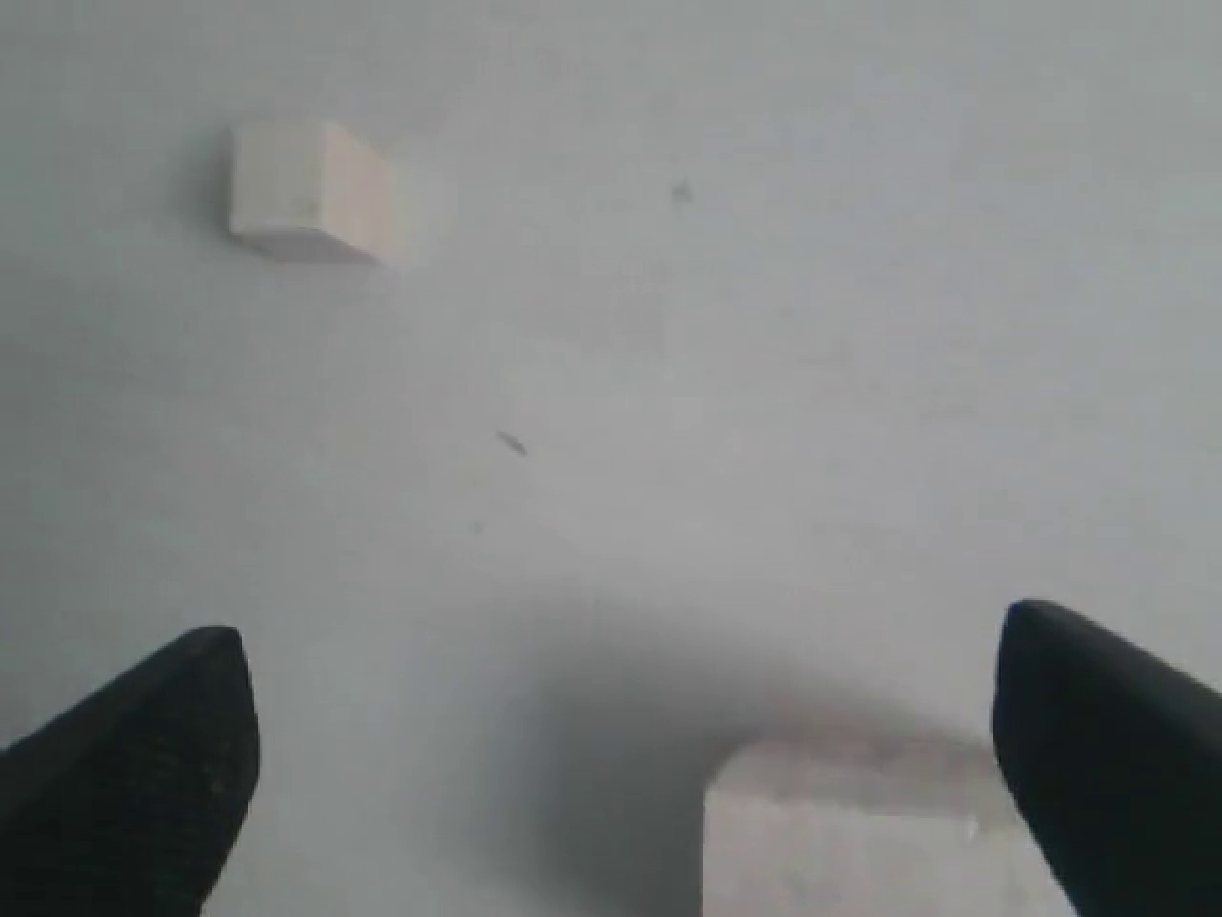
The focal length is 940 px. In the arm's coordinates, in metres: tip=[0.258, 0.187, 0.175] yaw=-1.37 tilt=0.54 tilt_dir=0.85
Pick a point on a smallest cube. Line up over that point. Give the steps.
Smallest cube: pixel (312, 190)
Where the gripper would land: (811, 568)
Gap right in the image ≈ -0.176 m
Gap up in the image ≈ 0.132 m
Image right, in the arm's axes = (cos(yaw), sin(yaw)) = (cos(-1.37), sin(-1.37)) = (0.199, -0.980)
Image up, in the arm's axes = (-sin(yaw), cos(yaw)) = (0.980, 0.199)
Move = gap right * image right + gap up * image up = -0.176 * (0.199, -0.980) + 0.132 * (0.980, 0.199) = (0.094, 0.199) m
Target = tip + move = (0.258, 0.187) + (0.094, 0.199) = (0.352, 0.386) m
Distance to move = sqrt(0.094^2 + 0.199^2) = 0.220 m
Already lined up (within 0.02 m)? 0.220 >= 0.02, so no
